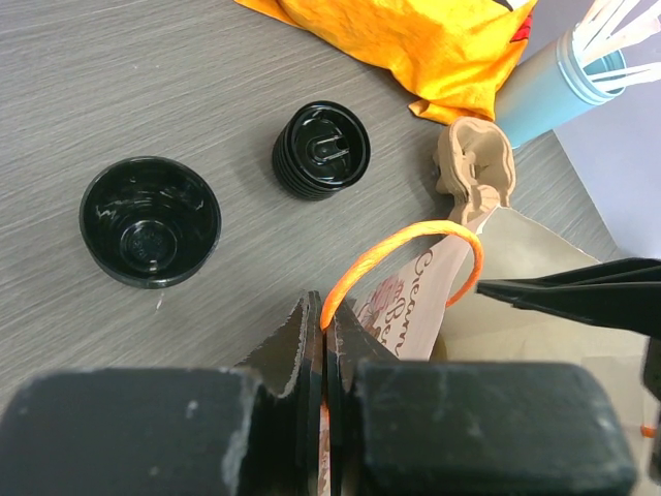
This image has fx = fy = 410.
lens-to-pixel (477, 52) distance - 50.1 cm
sensor-to-pixel (254, 454) distance - 3.6 cm
pixel (345, 214) compared to pixel (606, 341), nearer - pixel (606, 341)
pixel (4, 278) depth from viewpoint - 33.1 cm
